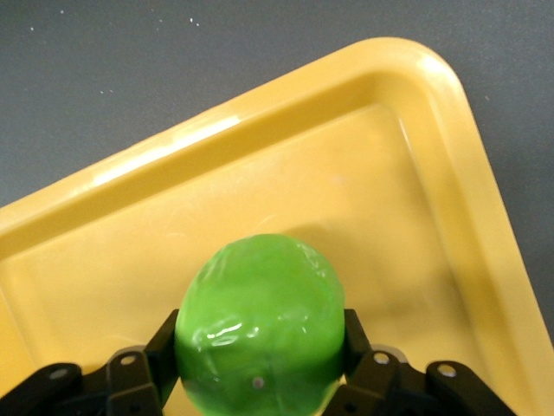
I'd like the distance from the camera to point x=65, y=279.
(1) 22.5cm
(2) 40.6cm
(1)

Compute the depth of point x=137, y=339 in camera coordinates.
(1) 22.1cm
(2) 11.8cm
(1)

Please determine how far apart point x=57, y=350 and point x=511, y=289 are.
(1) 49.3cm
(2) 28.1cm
(2)

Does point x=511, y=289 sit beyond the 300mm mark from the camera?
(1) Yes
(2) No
(2)

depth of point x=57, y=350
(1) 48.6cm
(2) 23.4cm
(2)

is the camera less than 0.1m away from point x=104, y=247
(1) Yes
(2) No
(2)

